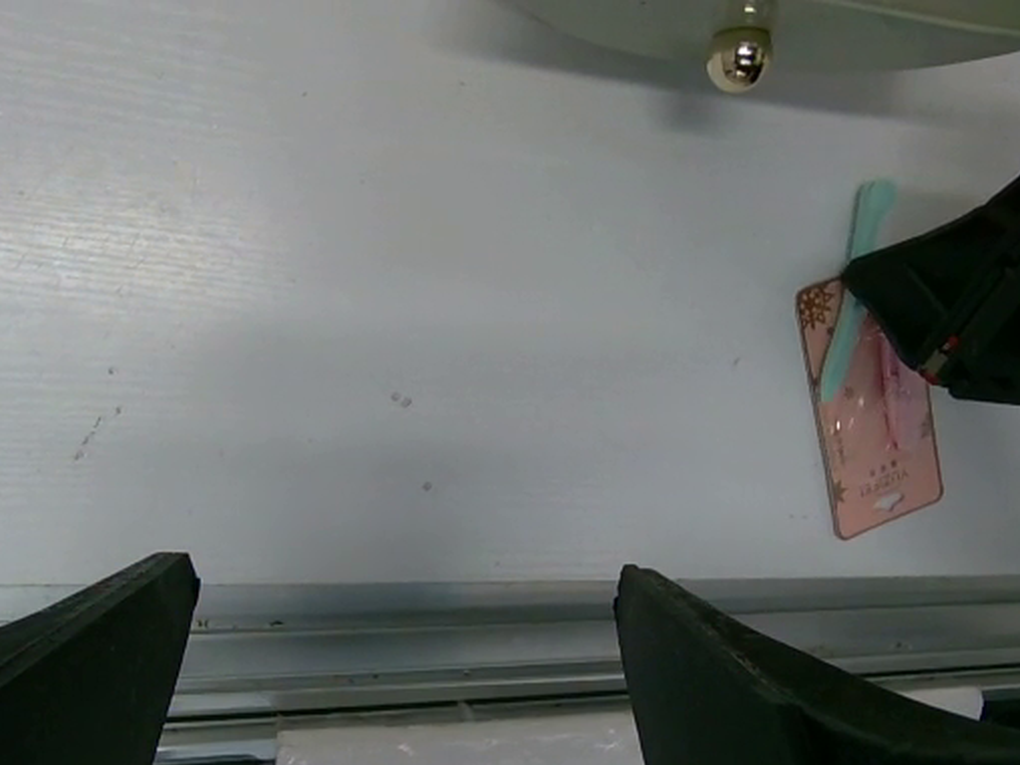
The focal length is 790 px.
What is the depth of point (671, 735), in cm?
11.5
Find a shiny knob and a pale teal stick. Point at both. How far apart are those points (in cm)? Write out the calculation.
Shiny knob: pixel (741, 49), depth ≈ 27.8 cm
Pale teal stick: pixel (876, 199), depth ≈ 37.7 cm
Difference across the image ≈ 10.5 cm
Depth difference = 37.7 - 27.8 = 9.9 cm
Straight-line distance = √(difference across the image² + depth difference²) = √(10.5² + 9.9²) = 14.4 cm
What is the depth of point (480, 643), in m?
0.388
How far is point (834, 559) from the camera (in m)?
0.417
